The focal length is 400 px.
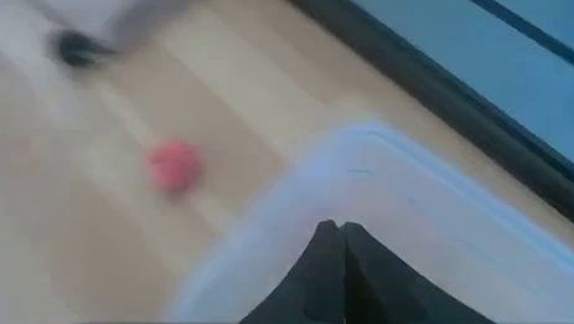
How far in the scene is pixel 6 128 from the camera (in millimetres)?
265

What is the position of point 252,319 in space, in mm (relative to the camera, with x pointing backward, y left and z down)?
(-60, 5, 24)

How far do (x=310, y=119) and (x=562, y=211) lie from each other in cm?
17.0

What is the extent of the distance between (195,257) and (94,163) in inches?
3.54

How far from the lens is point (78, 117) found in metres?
0.270

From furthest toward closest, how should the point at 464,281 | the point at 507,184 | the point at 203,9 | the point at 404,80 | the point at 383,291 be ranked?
the point at 203,9 > the point at 404,80 > the point at 507,184 > the point at 464,281 > the point at 383,291

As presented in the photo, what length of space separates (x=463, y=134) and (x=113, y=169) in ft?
0.747

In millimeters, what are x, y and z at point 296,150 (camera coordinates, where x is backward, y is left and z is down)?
(-261, -7, -7)

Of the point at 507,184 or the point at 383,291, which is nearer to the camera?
the point at 383,291

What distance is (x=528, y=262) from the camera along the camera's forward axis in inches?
6.02

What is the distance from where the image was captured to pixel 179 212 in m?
0.239

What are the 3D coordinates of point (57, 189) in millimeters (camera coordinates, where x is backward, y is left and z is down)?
(-245, 137, 17)

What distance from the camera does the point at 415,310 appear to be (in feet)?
0.196

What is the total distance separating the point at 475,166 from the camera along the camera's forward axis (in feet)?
0.843

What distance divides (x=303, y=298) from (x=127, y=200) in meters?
0.203

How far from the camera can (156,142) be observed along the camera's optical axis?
262 mm

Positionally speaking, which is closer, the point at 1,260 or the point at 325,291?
the point at 325,291

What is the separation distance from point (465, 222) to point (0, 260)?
24.2cm

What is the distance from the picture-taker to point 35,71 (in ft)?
0.943

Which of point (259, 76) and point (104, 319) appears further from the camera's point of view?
point (259, 76)

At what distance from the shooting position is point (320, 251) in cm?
8.3

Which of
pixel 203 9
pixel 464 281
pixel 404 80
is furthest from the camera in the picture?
pixel 203 9

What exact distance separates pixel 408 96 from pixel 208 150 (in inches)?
5.66
